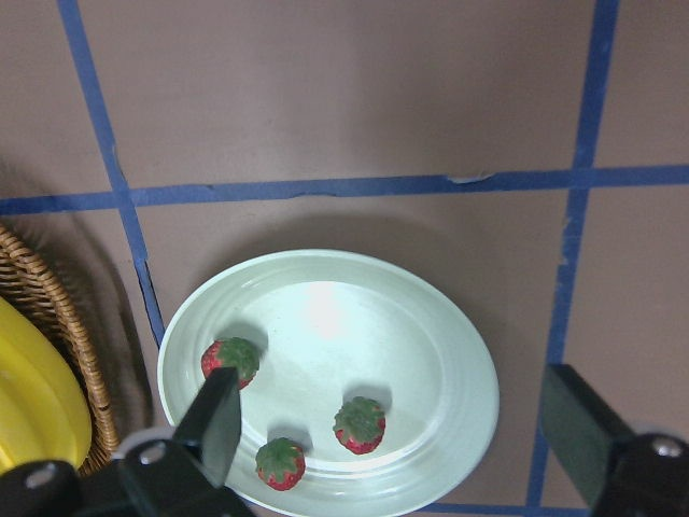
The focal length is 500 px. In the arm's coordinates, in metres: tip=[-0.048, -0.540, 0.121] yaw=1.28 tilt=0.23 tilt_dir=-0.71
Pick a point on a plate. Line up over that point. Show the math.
Plate: at (346, 325)
Spot straight below the gripper: (399, 240)
Error right in the image: about -0.029 m
Error up in the image: about -0.052 m
Image right, in the arm's axes = (cos(yaw), sin(yaw)) = (cos(1.28), sin(1.28)) = (0.287, 0.958)
Image up, in the arm's axes = (-sin(yaw), cos(yaw)) = (-0.958, 0.287)
Move = error right * image right + error up * image up = -0.029 * (0.287, 0.958) + (-0.052) * (-0.958, 0.287) = (0.041, -0.043) m
Goal = tip + move = (-0.048, -0.540) + (0.041, -0.043) = (-0.007, -0.583) m
Distance to move = sqrt(0.041^2 + (-0.043)^2) = 0.059 m
Lined up before the move (within 0.02 m)? 0.059 >= 0.02, so no
